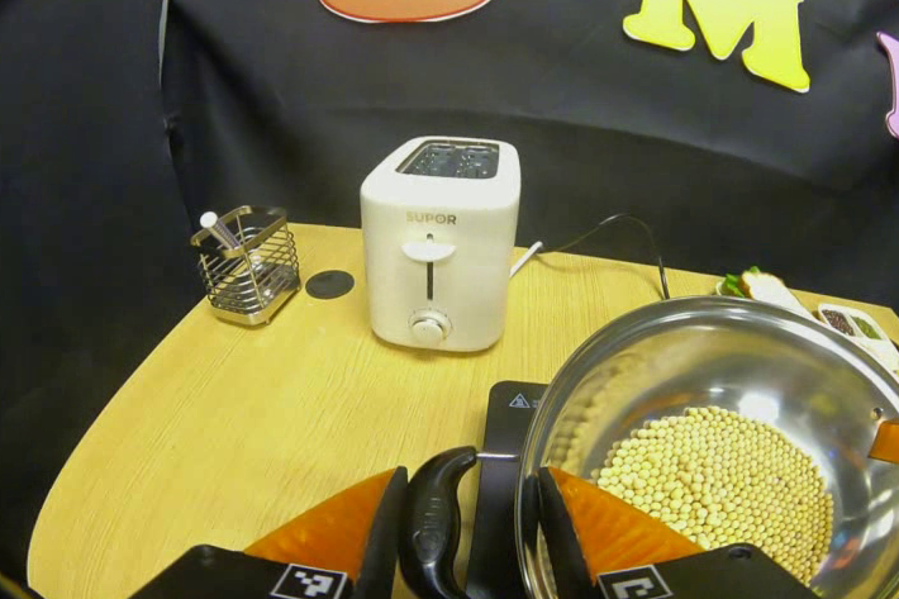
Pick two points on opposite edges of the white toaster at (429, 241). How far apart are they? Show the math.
True size ≈ 10.5 cm
Opposite edges: (363, 235), (512, 249)
Size in the image = sqrt((512 - 363)^2 + (249 - 235)^2) = 150 px
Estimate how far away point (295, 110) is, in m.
0.47
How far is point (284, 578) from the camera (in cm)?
6.1
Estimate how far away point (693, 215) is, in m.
0.56
